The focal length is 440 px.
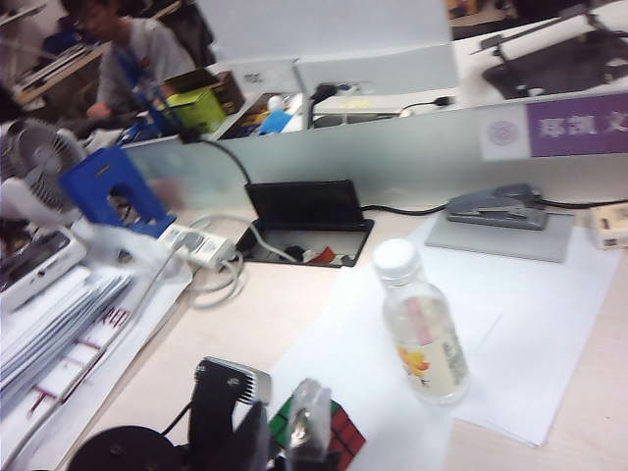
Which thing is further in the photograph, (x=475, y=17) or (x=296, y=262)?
(x=475, y=17)

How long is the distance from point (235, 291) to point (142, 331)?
0.512 ft

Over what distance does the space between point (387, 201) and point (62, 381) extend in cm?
58.7

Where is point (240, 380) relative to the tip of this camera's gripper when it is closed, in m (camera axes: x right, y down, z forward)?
(-0.050, 0.071, 0.236)

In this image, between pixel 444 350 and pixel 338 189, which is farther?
pixel 338 189

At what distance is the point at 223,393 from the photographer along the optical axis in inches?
13.14

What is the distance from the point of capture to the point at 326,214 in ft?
2.565

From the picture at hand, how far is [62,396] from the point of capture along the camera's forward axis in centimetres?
65.6

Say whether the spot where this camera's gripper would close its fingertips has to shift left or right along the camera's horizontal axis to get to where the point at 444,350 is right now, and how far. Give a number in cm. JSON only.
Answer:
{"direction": "right", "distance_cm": 12.6}

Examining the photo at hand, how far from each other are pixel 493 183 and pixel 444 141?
0.097 metres

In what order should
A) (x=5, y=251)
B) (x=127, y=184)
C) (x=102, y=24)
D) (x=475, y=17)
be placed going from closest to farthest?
(x=127, y=184) < (x=5, y=251) < (x=102, y=24) < (x=475, y=17)

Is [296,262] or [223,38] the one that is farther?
[223,38]

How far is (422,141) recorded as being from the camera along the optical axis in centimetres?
65.2

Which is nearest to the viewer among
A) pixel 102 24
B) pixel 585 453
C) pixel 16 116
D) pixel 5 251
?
pixel 585 453

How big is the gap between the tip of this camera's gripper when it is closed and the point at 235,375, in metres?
0.256

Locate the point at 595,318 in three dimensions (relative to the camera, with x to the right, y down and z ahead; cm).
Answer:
(30.1, 9.2, 49.0)

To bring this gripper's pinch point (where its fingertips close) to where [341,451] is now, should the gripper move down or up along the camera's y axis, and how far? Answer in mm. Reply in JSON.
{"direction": "down", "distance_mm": 154}

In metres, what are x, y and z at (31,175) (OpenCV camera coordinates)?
(-0.613, -0.126, 0.955)

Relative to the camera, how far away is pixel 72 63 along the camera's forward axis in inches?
138.26

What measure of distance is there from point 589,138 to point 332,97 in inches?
18.08

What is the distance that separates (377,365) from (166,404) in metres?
0.299

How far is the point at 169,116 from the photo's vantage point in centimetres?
103.7

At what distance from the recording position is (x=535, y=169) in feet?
1.990

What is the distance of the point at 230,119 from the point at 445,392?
916mm

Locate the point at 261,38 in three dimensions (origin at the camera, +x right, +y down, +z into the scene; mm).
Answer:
(-114, -383, 877)

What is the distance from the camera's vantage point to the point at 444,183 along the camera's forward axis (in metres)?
0.690

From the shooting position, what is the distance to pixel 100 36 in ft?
6.700
